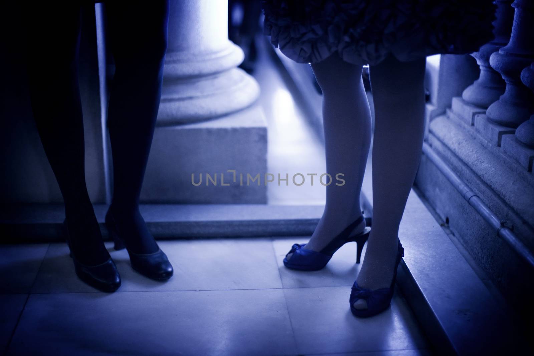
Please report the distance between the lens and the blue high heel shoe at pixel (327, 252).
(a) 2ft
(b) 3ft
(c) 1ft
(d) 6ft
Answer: (d) 6ft
